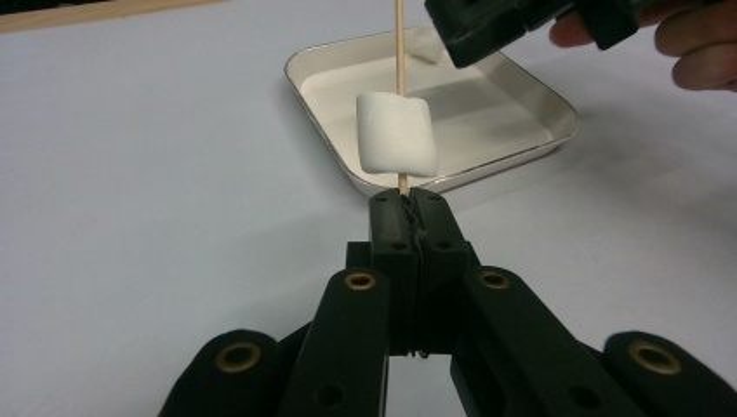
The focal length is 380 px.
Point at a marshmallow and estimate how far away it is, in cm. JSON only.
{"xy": [397, 152], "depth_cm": 12.7}
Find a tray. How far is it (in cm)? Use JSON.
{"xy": [503, 117], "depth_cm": 24.8}
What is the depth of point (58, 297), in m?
0.159
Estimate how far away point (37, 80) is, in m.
0.261
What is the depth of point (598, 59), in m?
0.306
